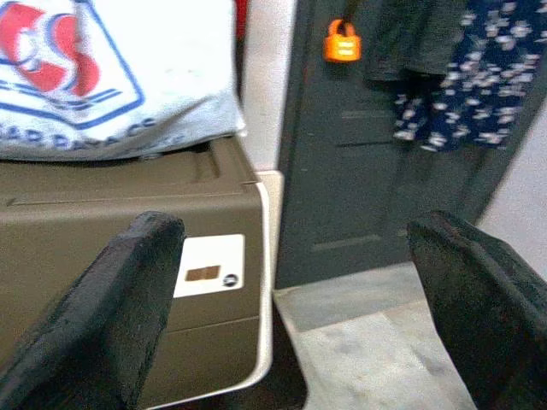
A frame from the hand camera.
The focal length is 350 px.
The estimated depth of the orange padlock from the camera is 0.676 meters.
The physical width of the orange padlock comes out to 0.073 meters.
